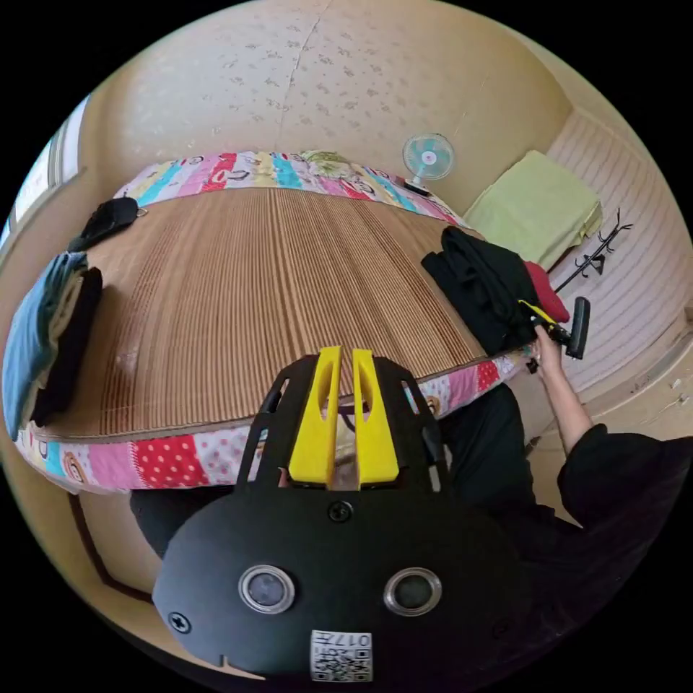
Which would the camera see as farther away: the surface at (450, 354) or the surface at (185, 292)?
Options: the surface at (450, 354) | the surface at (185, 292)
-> the surface at (450, 354)
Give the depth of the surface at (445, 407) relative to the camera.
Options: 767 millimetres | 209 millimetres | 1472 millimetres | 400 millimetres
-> 400 millimetres
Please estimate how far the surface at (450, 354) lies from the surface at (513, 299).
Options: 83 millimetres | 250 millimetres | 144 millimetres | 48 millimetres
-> 250 millimetres
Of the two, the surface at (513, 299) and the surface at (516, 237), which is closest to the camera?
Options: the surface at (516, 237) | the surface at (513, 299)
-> the surface at (513, 299)
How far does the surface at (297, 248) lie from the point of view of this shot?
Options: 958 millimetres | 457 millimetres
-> 457 millimetres
